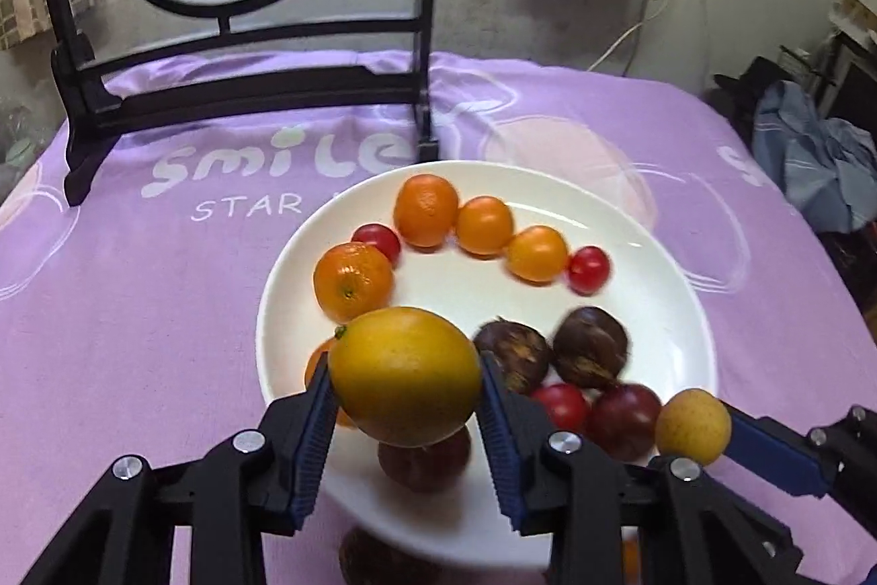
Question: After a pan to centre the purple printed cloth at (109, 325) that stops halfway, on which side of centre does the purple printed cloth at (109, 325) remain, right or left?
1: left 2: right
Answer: 1: left

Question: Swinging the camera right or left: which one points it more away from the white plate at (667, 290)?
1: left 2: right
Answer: 1: left

